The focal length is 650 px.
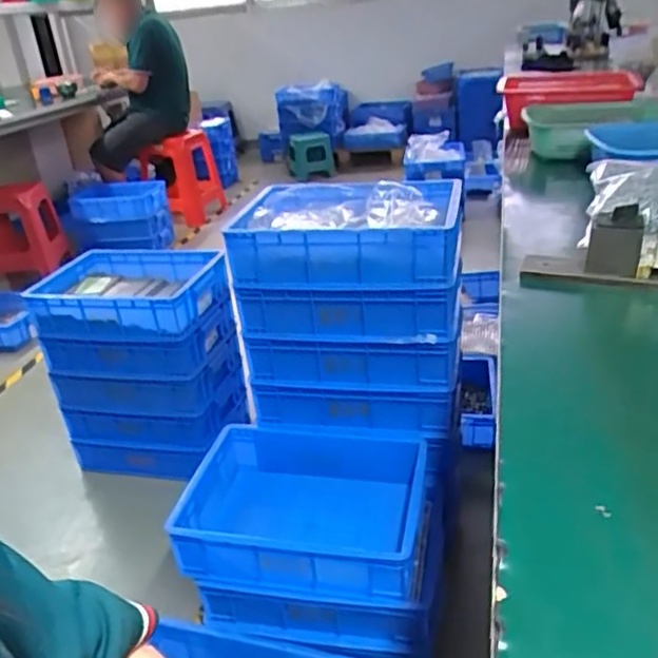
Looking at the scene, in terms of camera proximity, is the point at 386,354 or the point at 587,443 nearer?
the point at 587,443

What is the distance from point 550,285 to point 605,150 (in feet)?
1.354

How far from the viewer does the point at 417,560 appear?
3.755 feet

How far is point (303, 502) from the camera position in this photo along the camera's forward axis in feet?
4.319

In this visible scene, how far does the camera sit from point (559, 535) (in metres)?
0.435

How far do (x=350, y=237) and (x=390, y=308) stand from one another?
0.463ft

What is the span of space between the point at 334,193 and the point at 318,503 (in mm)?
632

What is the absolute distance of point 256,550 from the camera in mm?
1052

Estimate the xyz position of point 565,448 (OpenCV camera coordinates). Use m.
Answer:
(0.192, 0.097, 0.531)

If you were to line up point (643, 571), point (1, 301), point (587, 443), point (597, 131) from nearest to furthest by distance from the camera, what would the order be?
1. point (643, 571)
2. point (587, 443)
3. point (597, 131)
4. point (1, 301)

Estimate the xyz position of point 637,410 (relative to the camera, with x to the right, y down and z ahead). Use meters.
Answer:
(0.265, 0.070, 0.562)

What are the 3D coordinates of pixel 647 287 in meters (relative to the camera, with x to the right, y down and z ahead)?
(0.351, -0.046, 0.721)

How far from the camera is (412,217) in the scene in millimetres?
1183

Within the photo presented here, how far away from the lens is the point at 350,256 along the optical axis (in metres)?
1.110

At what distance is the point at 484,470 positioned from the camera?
1562 mm

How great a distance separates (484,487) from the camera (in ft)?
4.898

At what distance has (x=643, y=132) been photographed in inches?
41.79

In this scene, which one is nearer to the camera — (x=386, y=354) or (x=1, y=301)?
(x=386, y=354)

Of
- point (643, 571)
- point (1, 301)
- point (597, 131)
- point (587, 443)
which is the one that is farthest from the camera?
point (1, 301)

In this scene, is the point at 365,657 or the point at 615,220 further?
the point at 365,657

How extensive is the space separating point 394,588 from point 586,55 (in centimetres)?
179.5

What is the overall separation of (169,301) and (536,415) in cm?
101.7

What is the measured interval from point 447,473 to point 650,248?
2.147 feet
